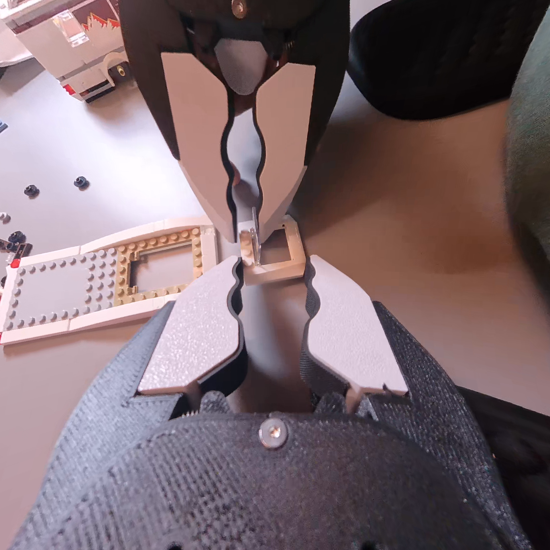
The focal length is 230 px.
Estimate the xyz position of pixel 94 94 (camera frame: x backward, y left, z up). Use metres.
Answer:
(-0.240, 0.188, 0.187)

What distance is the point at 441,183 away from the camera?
0.157 meters

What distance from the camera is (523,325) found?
12.3 cm

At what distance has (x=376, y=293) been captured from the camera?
140mm

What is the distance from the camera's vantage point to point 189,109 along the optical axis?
4.20 inches

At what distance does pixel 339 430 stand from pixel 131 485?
1.63 inches

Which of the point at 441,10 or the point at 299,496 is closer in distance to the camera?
the point at 299,496

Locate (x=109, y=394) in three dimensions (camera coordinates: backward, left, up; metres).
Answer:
(-0.060, 0.043, -0.031)

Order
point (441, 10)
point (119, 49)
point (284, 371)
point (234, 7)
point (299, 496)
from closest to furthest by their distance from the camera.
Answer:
1. point (299, 496)
2. point (234, 7)
3. point (284, 371)
4. point (441, 10)
5. point (119, 49)

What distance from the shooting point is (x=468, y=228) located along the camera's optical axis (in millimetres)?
145

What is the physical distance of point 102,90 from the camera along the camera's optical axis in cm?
24.0

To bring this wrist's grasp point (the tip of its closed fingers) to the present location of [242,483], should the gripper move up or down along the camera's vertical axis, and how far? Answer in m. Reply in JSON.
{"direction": "down", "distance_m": 0.048}

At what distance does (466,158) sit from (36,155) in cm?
37.6

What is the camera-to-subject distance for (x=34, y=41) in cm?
19.4

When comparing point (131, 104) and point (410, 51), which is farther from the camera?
point (131, 104)

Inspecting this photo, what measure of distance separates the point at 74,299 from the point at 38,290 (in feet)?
0.103

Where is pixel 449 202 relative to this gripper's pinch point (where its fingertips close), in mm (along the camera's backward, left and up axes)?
(-8, -115, 39)

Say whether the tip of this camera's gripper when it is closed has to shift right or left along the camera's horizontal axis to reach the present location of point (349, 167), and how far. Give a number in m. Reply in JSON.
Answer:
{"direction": "right", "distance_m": 0.056}

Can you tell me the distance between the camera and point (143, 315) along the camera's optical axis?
14.8cm

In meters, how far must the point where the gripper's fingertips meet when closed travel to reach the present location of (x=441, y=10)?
0.244

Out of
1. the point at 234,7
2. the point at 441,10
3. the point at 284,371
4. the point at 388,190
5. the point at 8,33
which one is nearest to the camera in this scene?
the point at 234,7

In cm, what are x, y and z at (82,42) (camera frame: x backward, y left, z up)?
(-20.7, 17.3, 20.9)

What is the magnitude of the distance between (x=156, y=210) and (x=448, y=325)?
21.4 centimetres

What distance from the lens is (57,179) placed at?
211 mm

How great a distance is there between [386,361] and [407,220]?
4.57 inches

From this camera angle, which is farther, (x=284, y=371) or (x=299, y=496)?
(x=284, y=371)

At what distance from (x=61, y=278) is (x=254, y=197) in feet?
0.498
